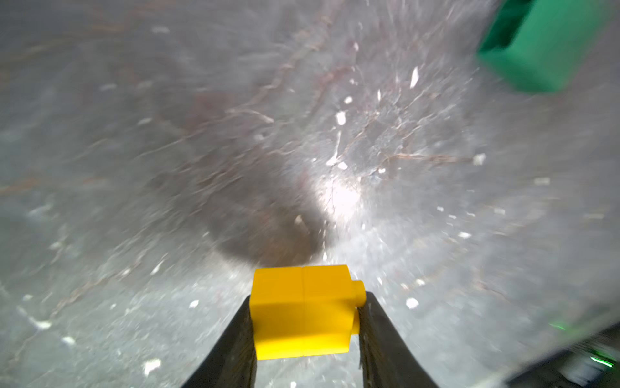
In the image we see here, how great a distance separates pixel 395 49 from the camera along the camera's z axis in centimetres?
9.0

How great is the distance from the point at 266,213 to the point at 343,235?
4.3 cm

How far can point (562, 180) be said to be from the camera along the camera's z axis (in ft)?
0.473

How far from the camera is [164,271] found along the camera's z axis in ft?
0.326

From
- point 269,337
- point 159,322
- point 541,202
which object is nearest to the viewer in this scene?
point 269,337

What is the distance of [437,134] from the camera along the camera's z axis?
10.8cm

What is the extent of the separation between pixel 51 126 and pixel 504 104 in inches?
7.58

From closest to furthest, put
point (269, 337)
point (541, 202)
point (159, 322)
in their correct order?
point (269, 337), point (159, 322), point (541, 202)

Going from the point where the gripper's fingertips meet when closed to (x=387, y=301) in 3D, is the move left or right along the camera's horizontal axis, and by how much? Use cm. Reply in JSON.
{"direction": "right", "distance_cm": 5.2}

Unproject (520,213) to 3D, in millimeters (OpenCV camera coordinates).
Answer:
(141, 17, 145)

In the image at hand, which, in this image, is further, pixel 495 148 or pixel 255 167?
pixel 495 148

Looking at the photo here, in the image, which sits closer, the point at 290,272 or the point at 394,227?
the point at 290,272

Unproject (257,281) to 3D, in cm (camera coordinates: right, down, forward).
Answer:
(-2.0, 3.4, 8.3)

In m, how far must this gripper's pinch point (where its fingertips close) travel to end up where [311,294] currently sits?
0.021

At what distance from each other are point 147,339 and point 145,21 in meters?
0.132

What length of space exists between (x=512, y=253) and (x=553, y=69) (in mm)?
121

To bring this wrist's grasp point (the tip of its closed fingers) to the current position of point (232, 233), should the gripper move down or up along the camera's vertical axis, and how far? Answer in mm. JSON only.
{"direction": "up", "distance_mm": 30}

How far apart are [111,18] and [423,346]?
0.252 metres

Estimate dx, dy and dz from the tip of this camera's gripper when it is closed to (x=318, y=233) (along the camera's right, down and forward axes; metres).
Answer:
(0.005, -0.027, 0.017)

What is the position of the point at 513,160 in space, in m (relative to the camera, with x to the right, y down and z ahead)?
(0.120, -0.013, 0.127)

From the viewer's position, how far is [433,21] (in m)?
0.089

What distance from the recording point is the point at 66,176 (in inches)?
3.06

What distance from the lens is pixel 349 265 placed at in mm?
125

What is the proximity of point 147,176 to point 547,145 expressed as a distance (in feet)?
0.694

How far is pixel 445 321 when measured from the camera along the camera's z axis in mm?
169

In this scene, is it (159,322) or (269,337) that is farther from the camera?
(159,322)

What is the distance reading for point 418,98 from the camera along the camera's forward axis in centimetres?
10.0
